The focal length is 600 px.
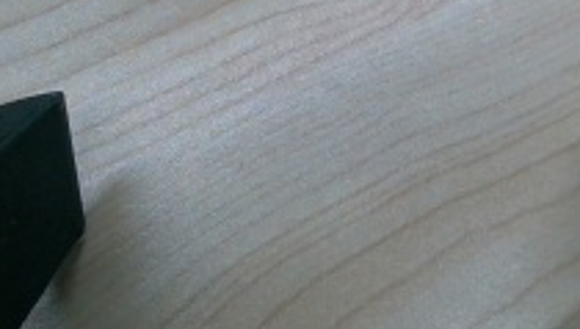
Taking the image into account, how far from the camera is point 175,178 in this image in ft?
0.348

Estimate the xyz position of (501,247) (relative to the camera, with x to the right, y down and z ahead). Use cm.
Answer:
(3.6, 1.4, 10.1)

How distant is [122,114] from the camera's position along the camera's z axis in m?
0.110

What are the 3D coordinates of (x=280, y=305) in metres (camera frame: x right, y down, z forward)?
(-0.001, 0.022, 0.098)

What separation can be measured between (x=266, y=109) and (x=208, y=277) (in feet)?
0.103

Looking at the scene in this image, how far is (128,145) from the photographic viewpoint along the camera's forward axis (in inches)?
4.26

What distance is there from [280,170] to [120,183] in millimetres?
28

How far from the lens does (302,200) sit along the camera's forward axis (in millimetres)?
104

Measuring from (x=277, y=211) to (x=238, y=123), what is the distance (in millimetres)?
18

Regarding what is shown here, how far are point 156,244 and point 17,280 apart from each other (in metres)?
0.028

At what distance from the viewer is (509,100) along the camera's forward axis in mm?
110

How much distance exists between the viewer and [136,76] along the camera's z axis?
11.3 cm

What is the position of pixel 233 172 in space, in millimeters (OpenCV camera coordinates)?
(-10, 1, 106)

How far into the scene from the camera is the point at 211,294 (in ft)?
0.326

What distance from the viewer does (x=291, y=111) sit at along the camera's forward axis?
0.110m

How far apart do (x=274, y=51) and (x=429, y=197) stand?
4.0 cm

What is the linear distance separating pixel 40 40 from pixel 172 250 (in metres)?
0.050

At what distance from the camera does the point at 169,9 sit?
0.118 m
